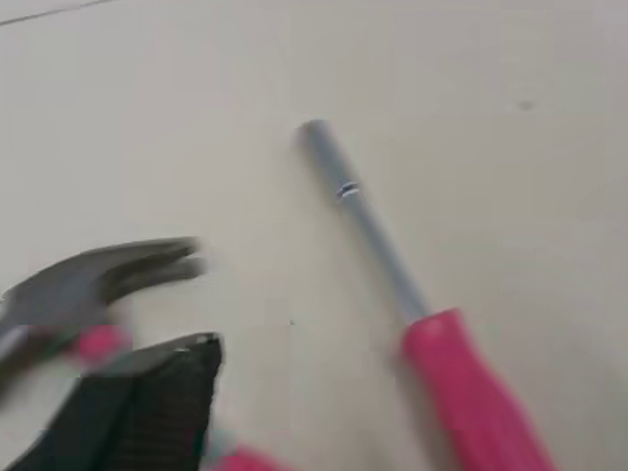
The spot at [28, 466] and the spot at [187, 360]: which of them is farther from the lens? From the camera's viewpoint, the farther of the spot at [28, 466] and the spot at [187, 360] is the spot at [187, 360].
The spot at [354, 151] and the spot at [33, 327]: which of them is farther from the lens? From the camera's viewpoint, the farther of the spot at [354, 151] and the spot at [33, 327] is the spot at [354, 151].
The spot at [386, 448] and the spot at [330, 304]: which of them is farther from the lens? From the camera's viewpoint, the farther of the spot at [386, 448] and the spot at [330, 304] is the spot at [330, 304].
